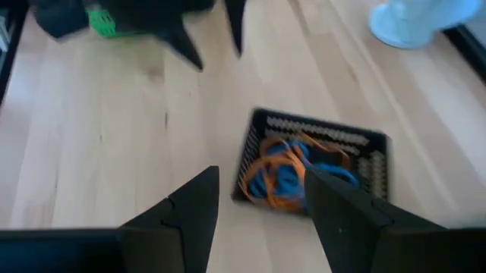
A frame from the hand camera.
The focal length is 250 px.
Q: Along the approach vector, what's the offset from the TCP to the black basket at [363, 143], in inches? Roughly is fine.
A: 6 in
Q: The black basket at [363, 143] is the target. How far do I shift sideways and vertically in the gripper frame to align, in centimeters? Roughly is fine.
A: Right: 13 cm / down: 5 cm
